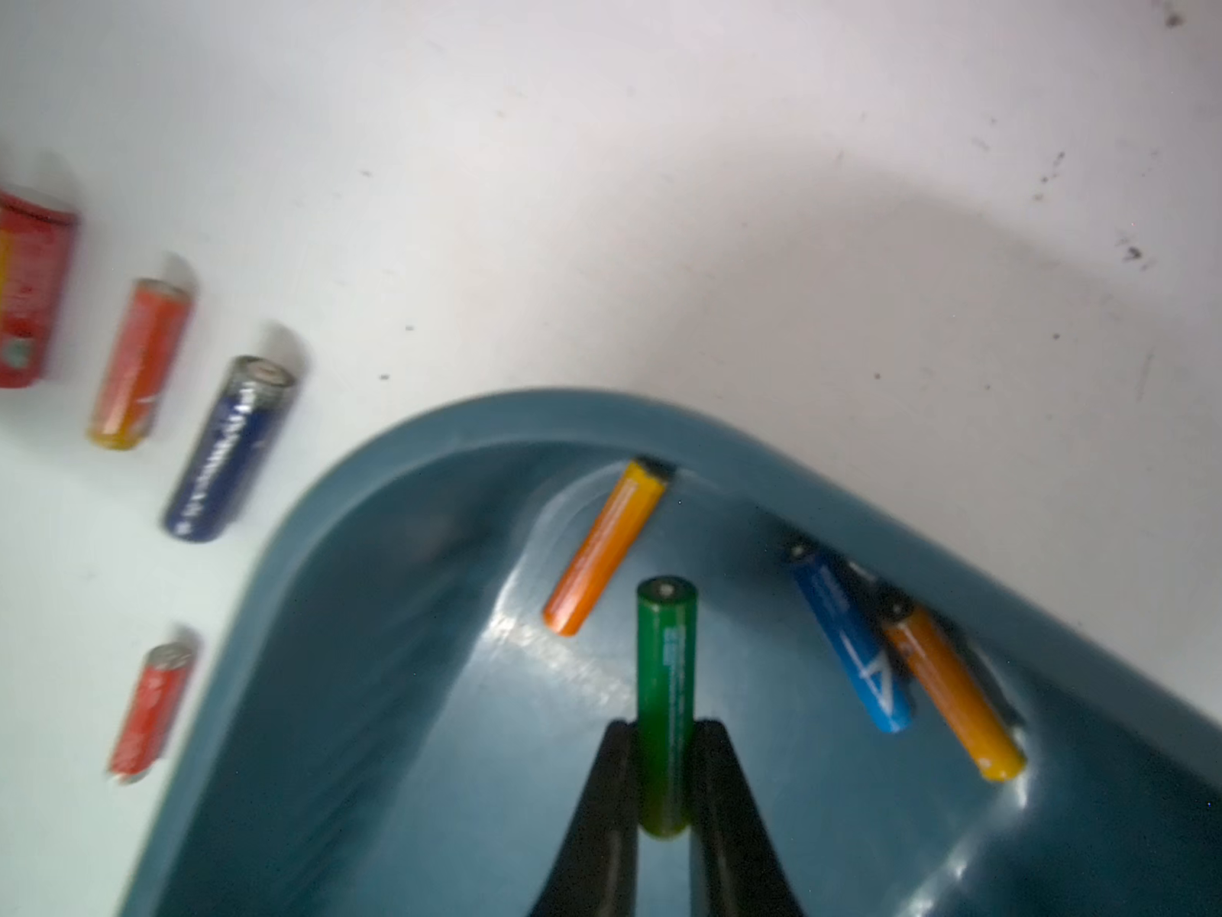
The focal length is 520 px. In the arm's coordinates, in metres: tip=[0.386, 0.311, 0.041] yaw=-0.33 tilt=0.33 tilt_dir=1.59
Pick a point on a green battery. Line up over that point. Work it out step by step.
Green battery: pixel (665, 651)
Where the gripper would land: (653, 751)
Error right in the image ≈ 0.004 m
Error up in the image ≈ 0.023 m
Image right, in the arm's axes = (cos(yaw), sin(yaw)) = (cos(-0.33), sin(-0.33)) = (0.946, -0.324)
Image up, in the arm's axes = (-sin(yaw), cos(yaw)) = (0.324, 0.946)
Move = error right · image right + error up · image up = 0.004 · (0.946, -0.324) + 0.023 · (0.324, 0.946) = (0.011, 0.020) m
Target = tip + move = (0.386, 0.311) + (0.011, 0.020) = (0.397, 0.331) m
Length of the move = √(0.011² + 0.020²) = 0.023 m
Lined up before moving (within 0.02 m)? 0.023 ≥ 0.02, so no
